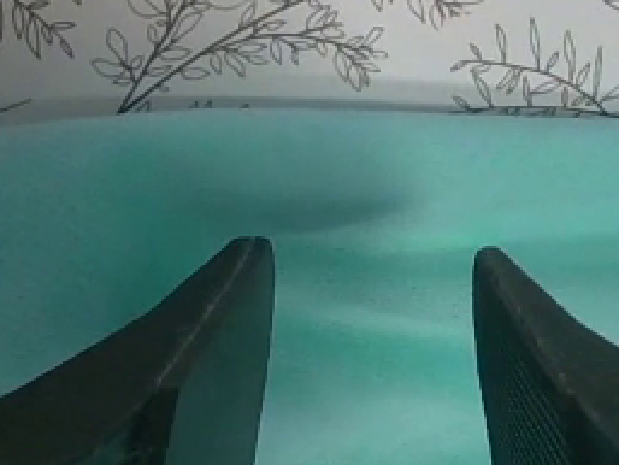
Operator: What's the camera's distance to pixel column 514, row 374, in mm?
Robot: Seen from the camera, pixel column 514, row 374 lies at a depth of 102 millimetres.
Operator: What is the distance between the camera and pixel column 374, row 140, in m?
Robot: In this image, the depth of pixel column 374, row 140 is roughly 0.175 metres.
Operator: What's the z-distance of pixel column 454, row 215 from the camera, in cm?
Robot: The estimated depth of pixel column 454, row 215 from the camera is 19.0 centimetres.
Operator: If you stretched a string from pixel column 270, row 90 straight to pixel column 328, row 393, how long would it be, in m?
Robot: Pixel column 328, row 393 lies at a distance from pixel column 270, row 90 of about 0.067 metres.
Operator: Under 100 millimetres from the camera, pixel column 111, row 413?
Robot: yes
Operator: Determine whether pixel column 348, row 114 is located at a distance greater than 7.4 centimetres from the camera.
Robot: yes
